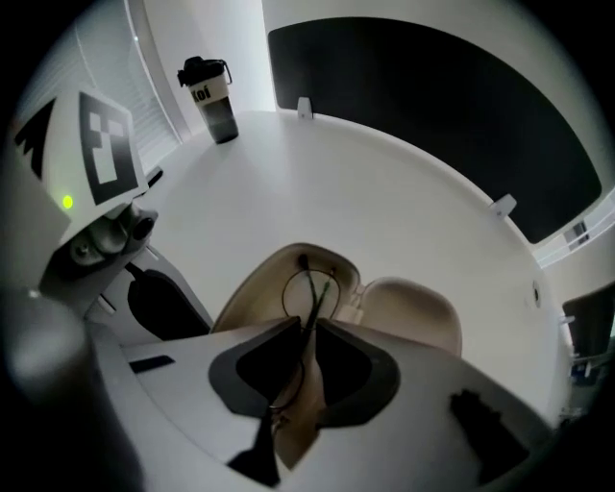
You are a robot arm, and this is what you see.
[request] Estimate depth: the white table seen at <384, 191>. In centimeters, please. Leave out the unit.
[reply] 19
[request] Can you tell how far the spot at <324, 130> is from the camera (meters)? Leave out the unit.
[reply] 0.28
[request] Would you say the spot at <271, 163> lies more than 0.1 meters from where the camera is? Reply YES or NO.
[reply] YES
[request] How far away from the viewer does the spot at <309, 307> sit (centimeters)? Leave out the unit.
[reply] 14
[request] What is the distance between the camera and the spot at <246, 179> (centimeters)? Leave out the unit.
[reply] 21
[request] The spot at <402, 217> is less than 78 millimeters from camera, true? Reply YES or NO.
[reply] NO
